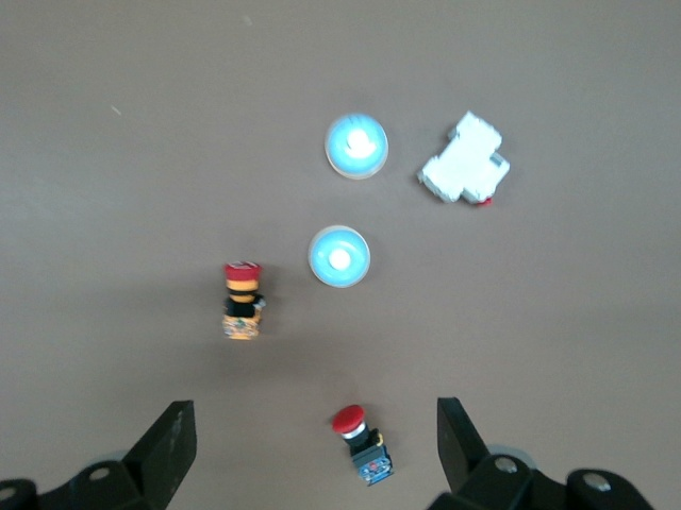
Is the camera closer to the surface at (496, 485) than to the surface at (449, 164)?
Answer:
yes
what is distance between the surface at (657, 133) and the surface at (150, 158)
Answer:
53.7 cm
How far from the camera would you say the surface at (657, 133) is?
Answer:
43.1 cm
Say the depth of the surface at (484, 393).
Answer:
45.6 cm
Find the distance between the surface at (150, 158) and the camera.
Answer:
43.6 cm
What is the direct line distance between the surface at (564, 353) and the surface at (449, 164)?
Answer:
24.8 cm
